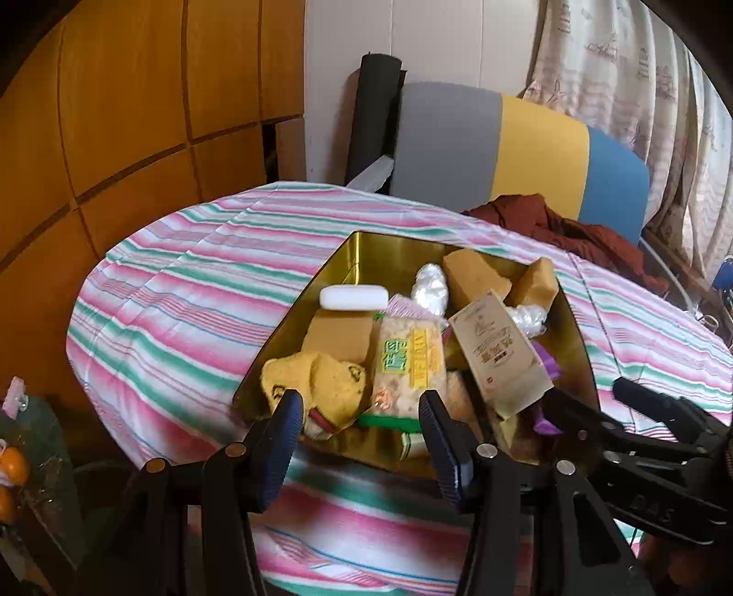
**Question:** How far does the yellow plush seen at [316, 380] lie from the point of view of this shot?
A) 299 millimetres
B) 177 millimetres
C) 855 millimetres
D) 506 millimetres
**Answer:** B) 177 millimetres

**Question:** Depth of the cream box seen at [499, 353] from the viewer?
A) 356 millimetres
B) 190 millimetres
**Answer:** B) 190 millimetres

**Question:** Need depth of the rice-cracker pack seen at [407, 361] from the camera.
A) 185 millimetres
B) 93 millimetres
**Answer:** A) 185 millimetres

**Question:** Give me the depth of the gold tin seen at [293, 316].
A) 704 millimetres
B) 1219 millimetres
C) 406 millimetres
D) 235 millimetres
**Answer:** D) 235 millimetres

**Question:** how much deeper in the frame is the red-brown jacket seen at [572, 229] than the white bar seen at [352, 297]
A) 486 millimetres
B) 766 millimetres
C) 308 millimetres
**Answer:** C) 308 millimetres

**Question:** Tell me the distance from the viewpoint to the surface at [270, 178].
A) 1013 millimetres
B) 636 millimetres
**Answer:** A) 1013 millimetres

